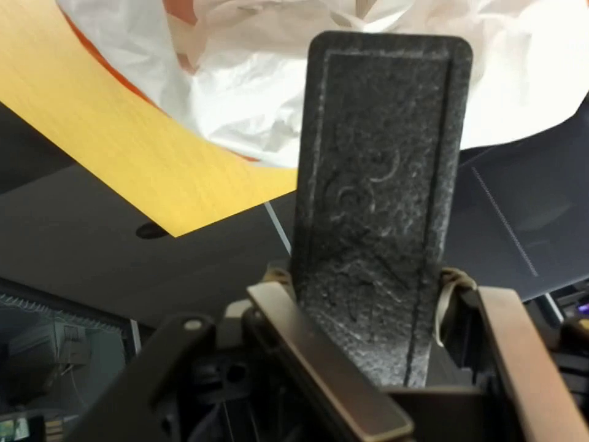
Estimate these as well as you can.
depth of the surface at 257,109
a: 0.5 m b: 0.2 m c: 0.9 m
b
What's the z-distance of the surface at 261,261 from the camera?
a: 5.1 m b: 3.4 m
b
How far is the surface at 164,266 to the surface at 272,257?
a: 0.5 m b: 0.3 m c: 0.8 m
c
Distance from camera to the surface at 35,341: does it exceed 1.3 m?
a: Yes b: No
a
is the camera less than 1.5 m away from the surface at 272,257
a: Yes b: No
b
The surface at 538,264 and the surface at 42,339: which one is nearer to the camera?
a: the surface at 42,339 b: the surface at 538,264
b
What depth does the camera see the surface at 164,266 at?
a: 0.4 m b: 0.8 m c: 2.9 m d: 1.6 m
c
